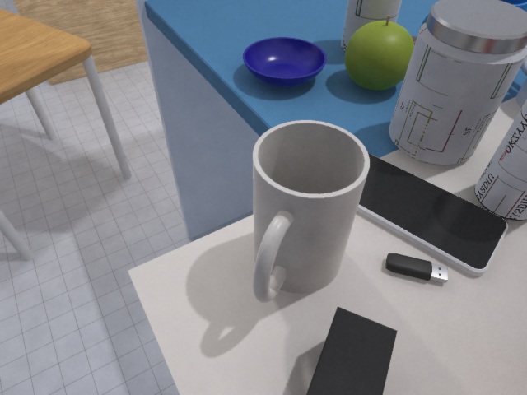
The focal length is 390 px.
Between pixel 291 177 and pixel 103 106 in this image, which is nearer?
pixel 291 177

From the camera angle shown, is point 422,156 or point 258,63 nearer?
point 422,156

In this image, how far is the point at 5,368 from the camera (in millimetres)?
881

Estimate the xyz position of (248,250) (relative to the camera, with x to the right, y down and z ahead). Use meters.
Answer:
(-0.012, 0.043, 0.310)

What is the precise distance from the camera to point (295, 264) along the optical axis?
0.257 m

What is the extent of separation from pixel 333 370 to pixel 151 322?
0.132 meters

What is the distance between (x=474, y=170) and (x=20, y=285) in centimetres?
109.8

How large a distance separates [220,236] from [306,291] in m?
0.085

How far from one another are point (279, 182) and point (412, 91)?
160mm

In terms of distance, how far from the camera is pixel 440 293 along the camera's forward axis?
0.940 feet

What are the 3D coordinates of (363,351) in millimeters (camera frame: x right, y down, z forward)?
(54, 83, 209)

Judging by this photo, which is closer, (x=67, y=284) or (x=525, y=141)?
(x=525, y=141)

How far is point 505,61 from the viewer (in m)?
0.297

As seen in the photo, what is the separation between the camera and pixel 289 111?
440 millimetres

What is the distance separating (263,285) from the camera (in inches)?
8.60

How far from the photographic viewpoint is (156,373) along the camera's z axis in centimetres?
87.8

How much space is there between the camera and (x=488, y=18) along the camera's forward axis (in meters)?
0.305
